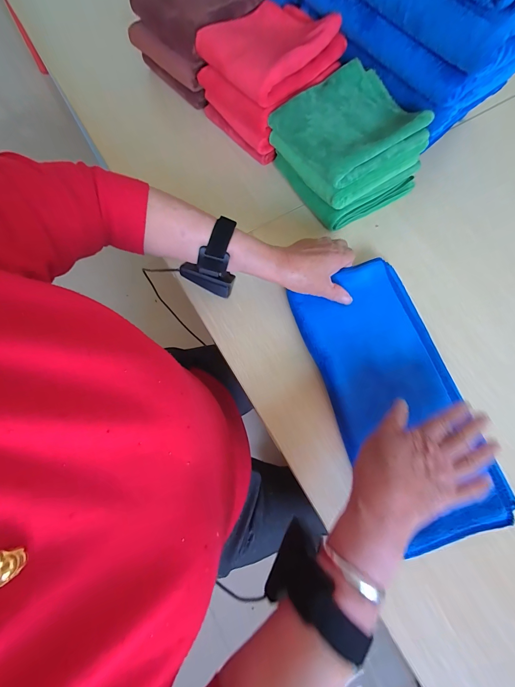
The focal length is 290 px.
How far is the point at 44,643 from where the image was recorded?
0.126 meters

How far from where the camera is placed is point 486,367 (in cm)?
40.1

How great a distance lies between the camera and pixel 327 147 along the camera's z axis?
36.5cm

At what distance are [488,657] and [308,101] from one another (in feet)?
2.265

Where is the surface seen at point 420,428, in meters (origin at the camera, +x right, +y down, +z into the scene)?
(0.165, 0.085, 0.299)

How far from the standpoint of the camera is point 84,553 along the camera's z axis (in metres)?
0.149

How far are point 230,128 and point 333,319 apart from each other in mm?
379

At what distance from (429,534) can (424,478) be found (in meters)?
0.096

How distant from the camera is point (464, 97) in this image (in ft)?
1.296

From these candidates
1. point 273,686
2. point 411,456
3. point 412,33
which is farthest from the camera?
point 412,33

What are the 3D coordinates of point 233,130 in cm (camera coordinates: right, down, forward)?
(-4.2, -36.3, 47.6)

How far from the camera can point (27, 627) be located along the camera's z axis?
0.409 feet

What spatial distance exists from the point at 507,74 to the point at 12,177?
25.26 inches

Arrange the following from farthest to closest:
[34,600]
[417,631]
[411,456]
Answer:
1. [417,631]
2. [411,456]
3. [34,600]

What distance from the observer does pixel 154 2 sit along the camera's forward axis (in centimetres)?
46.1

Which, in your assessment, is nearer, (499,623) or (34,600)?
(34,600)

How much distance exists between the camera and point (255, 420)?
93.8 centimetres

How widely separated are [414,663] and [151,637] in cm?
30.0

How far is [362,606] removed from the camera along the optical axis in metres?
0.218

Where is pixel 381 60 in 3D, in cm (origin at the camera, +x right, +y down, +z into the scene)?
(17.2, -39.6, 39.9)

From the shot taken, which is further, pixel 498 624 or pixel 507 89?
pixel 507 89

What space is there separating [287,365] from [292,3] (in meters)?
0.577

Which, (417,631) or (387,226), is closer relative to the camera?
(417,631)
